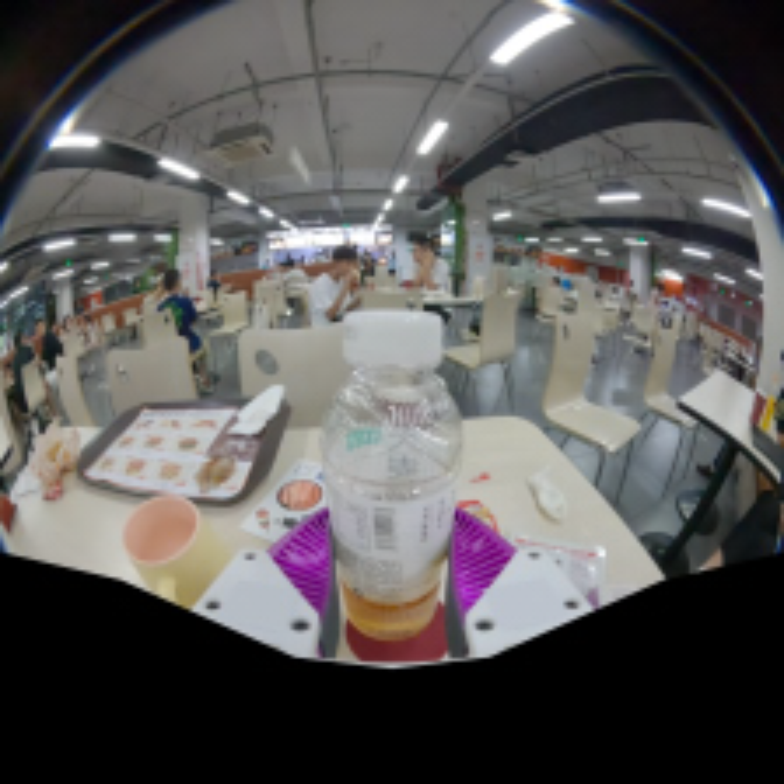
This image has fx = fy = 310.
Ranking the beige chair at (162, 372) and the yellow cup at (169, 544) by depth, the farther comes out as the beige chair.
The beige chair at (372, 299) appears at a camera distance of 1659 millimetres.
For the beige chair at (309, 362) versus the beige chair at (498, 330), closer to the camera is the beige chair at (309, 362).
